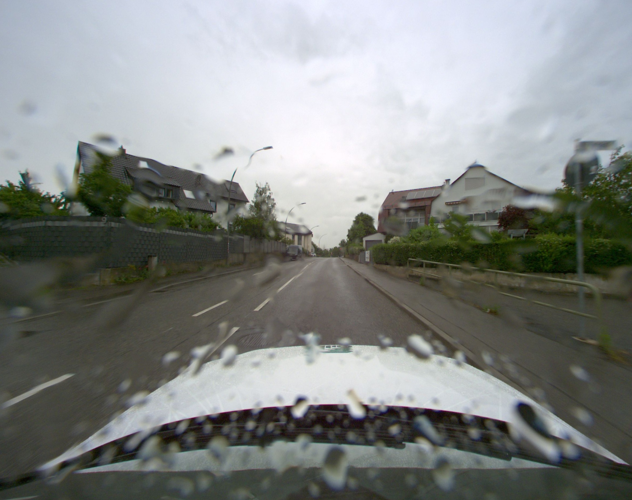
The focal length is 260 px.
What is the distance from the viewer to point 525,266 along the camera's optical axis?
1050 centimetres

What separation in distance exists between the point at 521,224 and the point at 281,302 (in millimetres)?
21207

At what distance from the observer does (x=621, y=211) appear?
470 inches

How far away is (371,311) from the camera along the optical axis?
639 cm

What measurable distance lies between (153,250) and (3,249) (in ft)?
29.8

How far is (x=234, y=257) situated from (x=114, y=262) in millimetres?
12553

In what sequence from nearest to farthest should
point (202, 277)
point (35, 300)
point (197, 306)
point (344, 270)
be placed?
point (197, 306) < point (35, 300) < point (202, 277) < point (344, 270)

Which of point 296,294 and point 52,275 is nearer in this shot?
point 296,294

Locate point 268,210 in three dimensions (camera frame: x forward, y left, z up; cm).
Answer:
(5103, 916, 759)

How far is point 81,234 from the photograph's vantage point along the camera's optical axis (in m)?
10.7

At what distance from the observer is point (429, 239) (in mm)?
14904

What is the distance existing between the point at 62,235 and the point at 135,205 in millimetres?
3749

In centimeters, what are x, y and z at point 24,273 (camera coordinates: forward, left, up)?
(1077, 1145, -91)

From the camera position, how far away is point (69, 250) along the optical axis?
10.8 metres

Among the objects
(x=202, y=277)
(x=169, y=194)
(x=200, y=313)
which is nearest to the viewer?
(x=200, y=313)

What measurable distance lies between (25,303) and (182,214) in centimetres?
2009

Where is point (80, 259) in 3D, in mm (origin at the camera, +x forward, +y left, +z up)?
(10738, 9310, -352)

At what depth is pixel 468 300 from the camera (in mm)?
6747

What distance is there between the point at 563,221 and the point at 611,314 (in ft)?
28.6

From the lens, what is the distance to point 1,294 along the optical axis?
8.42 meters

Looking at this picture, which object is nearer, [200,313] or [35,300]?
[200,313]

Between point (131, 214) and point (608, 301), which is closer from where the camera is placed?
point (608, 301)

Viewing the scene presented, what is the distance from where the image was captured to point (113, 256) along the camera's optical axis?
10934 millimetres
